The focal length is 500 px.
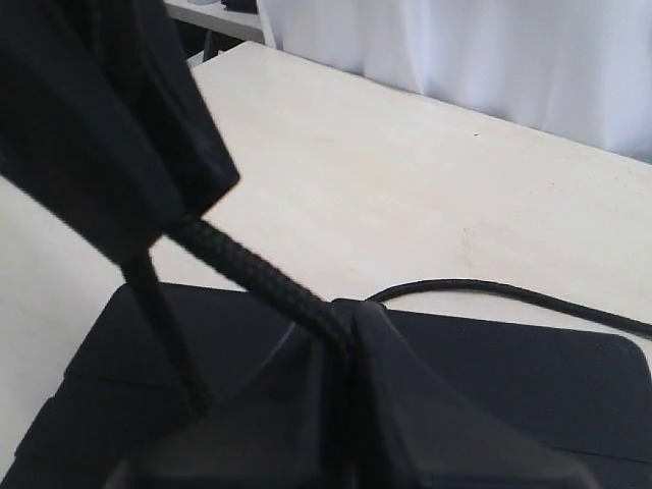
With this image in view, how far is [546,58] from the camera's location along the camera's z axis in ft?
1.390

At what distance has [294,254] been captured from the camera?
1.239 feet

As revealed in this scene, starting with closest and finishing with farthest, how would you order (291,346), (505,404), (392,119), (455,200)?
(291,346)
(505,404)
(455,200)
(392,119)

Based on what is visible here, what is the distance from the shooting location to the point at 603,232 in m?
0.362

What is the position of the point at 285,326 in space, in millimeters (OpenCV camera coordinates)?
(-20, 51, 253)

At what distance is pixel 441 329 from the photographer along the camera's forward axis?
0.239m

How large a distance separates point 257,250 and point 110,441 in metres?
0.185

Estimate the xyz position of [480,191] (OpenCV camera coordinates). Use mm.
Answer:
(126, -27, 410)

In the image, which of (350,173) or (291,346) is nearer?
(291,346)

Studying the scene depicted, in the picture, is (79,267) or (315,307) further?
(79,267)

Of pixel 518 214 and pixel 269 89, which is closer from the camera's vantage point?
pixel 518 214

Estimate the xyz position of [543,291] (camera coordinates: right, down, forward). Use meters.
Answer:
(0.142, 0.044, 0.329)

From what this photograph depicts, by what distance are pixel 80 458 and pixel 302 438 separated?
0.657ft

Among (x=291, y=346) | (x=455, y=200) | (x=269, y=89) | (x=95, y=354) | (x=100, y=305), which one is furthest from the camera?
(x=269, y=89)

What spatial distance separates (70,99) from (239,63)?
0.598 m

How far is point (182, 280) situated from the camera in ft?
1.203

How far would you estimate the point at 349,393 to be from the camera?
0.102m

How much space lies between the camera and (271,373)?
3.29 inches

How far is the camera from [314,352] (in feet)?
0.299

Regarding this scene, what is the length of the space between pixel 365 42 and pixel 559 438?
44.9 cm

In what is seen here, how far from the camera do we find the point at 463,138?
466mm

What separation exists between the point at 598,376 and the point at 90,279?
333mm

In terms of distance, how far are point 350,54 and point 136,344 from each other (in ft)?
1.393
